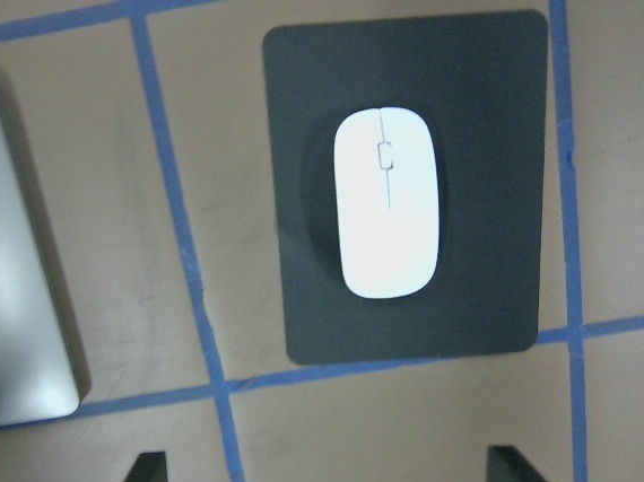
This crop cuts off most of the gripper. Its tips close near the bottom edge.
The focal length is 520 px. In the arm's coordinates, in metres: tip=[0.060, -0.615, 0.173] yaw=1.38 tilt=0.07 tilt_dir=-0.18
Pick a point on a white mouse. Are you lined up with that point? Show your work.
White mouse: pixel (386, 177)
Where the gripper would land: (304, 317)
Error right in the picture ≈ 0.047 m
Error up in the picture ≈ 0.088 m
Picture right, in the arm's axes = (cos(yaw), sin(yaw)) = (cos(1.38), sin(1.38)) = (0.190, 0.982)
Picture up, in the arm's axes = (-sin(yaw), cos(yaw)) = (-0.982, 0.190)
Move = error right · picture right + error up · picture up = 0.047 · (0.190, 0.982) + 0.088 · (-0.982, 0.190) = (-0.077, 0.063) m
New position = tip + move = (0.060, -0.615) + (-0.077, 0.063) = (-0.017, -0.552) m
Distance to move = √((-0.077)² + 0.063²) = 0.099 m
Lined up (within 0.02 m)? 0.099 ≥ 0.02, so no
